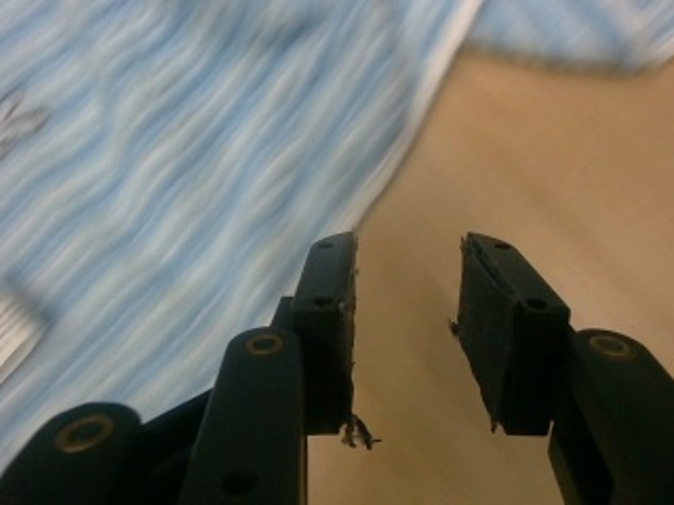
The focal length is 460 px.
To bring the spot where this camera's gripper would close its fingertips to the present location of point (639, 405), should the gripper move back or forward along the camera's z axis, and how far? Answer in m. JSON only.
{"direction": "back", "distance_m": 0.055}

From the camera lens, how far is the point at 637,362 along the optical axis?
6.5 centimetres

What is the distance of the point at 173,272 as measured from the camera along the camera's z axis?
6.55 inches

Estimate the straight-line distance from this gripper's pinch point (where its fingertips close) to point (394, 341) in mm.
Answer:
58

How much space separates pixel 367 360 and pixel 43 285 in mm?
116

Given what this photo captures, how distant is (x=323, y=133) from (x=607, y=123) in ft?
0.383

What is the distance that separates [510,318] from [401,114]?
123mm

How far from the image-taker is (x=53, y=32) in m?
0.182

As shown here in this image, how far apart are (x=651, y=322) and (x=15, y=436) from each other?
0.748ft

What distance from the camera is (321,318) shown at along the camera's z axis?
76 millimetres

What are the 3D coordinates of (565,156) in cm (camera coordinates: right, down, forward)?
(9.2, -3.8, 17.8)

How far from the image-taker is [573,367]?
0.068 metres

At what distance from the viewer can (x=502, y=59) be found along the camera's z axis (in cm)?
18.5

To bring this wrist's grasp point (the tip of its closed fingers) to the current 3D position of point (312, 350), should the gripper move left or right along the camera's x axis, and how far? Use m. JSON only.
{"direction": "left", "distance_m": 0.019}

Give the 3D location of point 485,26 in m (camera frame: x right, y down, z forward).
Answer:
(0.062, -0.095, 0.187)

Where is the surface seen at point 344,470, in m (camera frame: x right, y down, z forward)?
(0.003, 0.074, 0.156)

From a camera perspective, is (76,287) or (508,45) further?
(508,45)

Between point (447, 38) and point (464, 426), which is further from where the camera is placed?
point (447, 38)

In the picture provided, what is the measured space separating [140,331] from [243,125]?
0.084 metres

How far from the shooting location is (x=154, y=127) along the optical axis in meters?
0.176

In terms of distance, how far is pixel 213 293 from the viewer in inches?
6.50

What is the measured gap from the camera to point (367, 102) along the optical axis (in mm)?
179

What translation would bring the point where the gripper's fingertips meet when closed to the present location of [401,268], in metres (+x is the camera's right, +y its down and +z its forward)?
(0.008, -0.001, 0.057)

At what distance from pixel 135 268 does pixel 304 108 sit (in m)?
0.086
